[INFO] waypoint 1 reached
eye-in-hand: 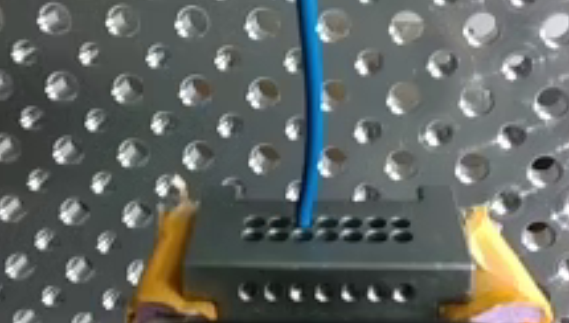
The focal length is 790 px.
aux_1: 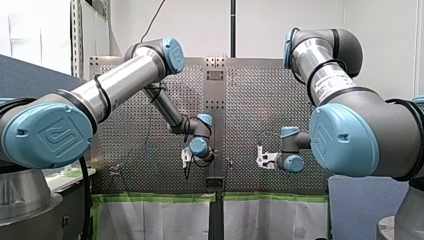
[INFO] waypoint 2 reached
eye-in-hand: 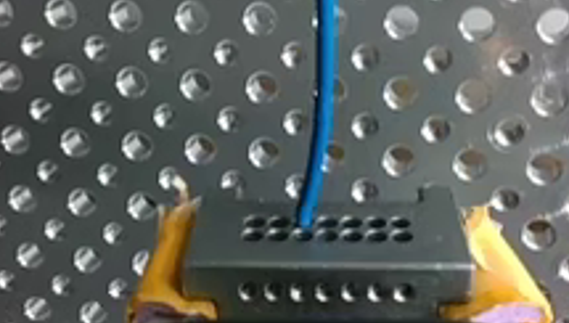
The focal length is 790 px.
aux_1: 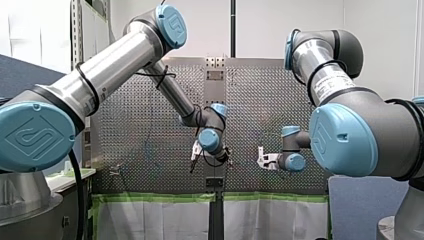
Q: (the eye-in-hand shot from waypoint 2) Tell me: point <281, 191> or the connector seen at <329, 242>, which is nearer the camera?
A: The connector seen at <329, 242>
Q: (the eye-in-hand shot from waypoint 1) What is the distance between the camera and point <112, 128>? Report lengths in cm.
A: About 23.9 cm
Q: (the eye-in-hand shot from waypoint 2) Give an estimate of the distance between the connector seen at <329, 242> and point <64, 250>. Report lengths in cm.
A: About 16.8 cm
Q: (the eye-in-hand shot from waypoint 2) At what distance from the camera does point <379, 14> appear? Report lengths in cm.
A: About 21.5 cm
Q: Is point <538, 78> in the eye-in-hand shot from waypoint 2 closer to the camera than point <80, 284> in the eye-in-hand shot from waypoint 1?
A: Yes
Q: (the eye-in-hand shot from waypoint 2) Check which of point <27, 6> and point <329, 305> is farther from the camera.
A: Point <27, 6>
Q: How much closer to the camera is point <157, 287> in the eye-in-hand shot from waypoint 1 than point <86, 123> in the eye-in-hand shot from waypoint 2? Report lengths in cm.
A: 12.8 cm
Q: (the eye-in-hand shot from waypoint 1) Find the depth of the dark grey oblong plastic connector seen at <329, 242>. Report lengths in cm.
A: About 11.7 cm
